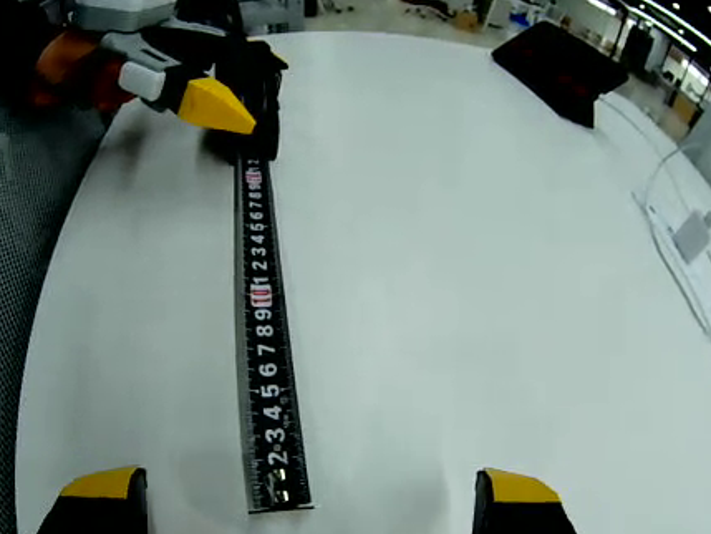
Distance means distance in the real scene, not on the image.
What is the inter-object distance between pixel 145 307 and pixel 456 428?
172mm

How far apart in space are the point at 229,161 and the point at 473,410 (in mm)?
227

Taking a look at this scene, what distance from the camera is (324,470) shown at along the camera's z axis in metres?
0.131

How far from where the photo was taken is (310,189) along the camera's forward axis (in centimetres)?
22.9

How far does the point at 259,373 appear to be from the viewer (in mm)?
144

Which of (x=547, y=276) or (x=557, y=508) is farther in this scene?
(x=547, y=276)

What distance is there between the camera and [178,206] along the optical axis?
0.210 meters

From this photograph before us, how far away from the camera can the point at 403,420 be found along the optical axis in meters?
0.148

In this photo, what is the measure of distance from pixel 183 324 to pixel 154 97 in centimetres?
14.8

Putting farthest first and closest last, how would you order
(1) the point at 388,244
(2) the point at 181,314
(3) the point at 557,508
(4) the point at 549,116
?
1. (4) the point at 549,116
2. (1) the point at 388,244
3. (2) the point at 181,314
4. (3) the point at 557,508

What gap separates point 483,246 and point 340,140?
136 mm

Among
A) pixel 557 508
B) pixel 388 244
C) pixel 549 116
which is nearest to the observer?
pixel 557 508

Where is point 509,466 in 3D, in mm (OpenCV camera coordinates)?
(78, 93, 138)

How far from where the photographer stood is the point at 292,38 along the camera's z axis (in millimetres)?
460

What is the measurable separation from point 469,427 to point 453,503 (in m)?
0.037

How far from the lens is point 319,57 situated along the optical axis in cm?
39.1

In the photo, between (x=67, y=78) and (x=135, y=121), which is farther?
(x=135, y=121)

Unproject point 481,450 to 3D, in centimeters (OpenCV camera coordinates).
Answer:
(6.2, 8.4, 14.2)

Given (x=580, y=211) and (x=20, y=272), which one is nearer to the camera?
(x=20, y=272)

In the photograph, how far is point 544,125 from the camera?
1.123ft

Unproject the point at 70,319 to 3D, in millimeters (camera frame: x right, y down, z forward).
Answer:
(-164, 27, 153)

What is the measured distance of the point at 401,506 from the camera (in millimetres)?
124

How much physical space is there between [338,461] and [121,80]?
0.264 metres
